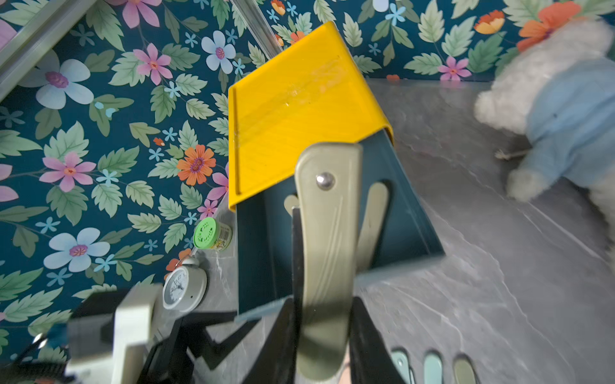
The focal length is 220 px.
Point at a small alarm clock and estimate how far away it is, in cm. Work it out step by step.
Location: (186, 280)
Edge pixels: (167, 277), (204, 294)
Apparent span = √((204 - 167)² + (294 - 277)²) = 41 px
Physical span ≈ 9.4 cm
Distance = focal length × physical span / apparent span = 220 × 9.4 / 41 = 50.4 cm
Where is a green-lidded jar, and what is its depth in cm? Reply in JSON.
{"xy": [212, 236], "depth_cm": 47.5}
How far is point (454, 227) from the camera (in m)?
0.34
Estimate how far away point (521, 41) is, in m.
0.33
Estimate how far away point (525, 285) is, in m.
0.28
